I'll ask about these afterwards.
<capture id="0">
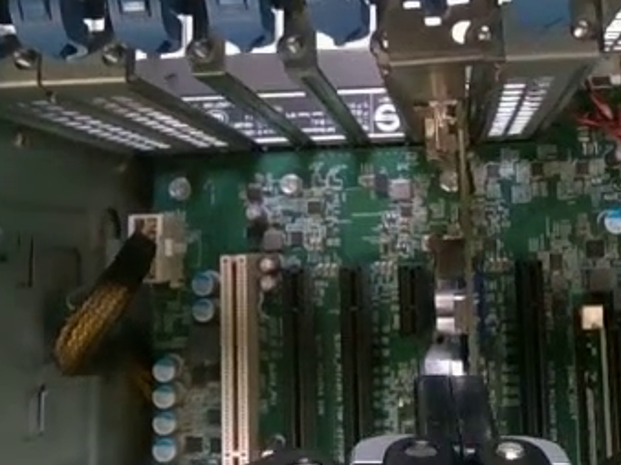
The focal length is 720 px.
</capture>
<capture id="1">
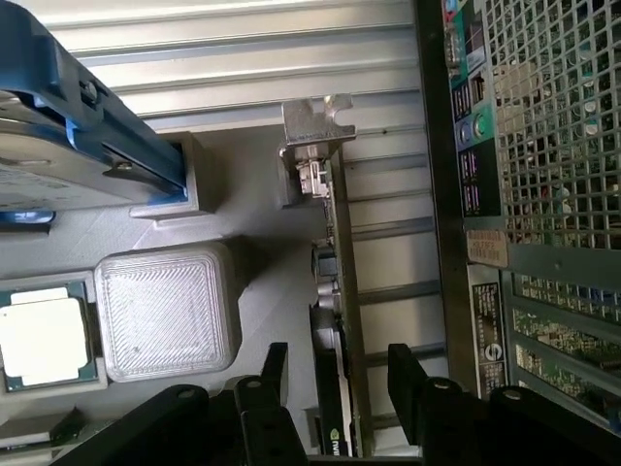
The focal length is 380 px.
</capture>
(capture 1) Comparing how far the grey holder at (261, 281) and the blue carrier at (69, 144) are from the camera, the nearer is the blue carrier.
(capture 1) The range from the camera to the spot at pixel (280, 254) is 22.3 cm.
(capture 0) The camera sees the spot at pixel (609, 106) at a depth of 23.2 cm.
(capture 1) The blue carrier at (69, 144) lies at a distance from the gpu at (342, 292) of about 10.1 cm.
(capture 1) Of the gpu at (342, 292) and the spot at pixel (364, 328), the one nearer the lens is the gpu at (342, 292).
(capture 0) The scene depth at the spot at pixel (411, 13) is 14.7 cm.
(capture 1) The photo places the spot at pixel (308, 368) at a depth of 22.4 cm.
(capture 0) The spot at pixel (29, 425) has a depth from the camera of 21.4 cm.
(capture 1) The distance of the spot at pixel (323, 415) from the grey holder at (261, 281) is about 8.9 cm.
